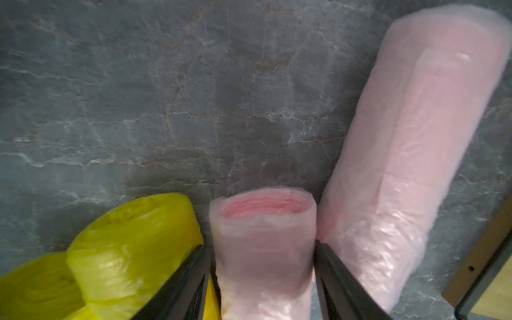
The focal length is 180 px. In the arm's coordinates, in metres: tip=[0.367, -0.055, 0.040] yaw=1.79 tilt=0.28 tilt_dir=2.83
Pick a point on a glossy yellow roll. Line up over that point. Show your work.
Glossy yellow roll: pixel (132, 248)
Where the gripper would land: (258, 256)
Gap right in the image ≈ -0.054 m
Gap up in the image ≈ 0.019 m
Image right, in the arm's axes = (cos(yaw), sin(yaw)) = (cos(1.79), sin(1.79)) = (-0.217, 0.976)
Image up, in the arm's axes = (-sin(yaw), cos(yaw)) = (-0.976, -0.217)
Move = gap right · image right + gap up · image up = -0.054 · (-0.217, 0.976) + 0.019 · (-0.976, -0.217) = (-0.007, -0.057) m
Target = tip + move = (0.367, -0.055) + (-0.007, -0.057) = (0.360, -0.112) m
Distance to move = √((-0.007)² + (-0.057)²) = 0.057 m
Lined up before moving (within 0.02 m)? 0.057 ≥ 0.02, so no
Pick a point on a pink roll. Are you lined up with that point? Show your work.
Pink roll: pixel (445, 50)
Where the gripper would land: (258, 256)
Gap right in the image ≈ 0.076 m
Gap up in the image ≈ 0.093 m
Image right, in the arm's axes = (cos(yaw), sin(yaw)) = (cos(1.79), sin(1.79)) = (-0.217, 0.976)
Image up, in the arm's axes = (-sin(yaw), cos(yaw)) = (-0.976, -0.217)
Move = gap right · image right + gap up · image up = 0.076 · (-0.217, 0.976) + 0.093 · (-0.976, -0.217) = (-0.107, 0.054) m
Target = tip + move = (0.367, -0.055) + (-0.107, 0.054) = (0.260, -0.001) m
Distance to move = √((-0.107)² + 0.054²) = 0.120 m
Lined up (within 0.02 m)? 0.120 ≥ 0.02, so no
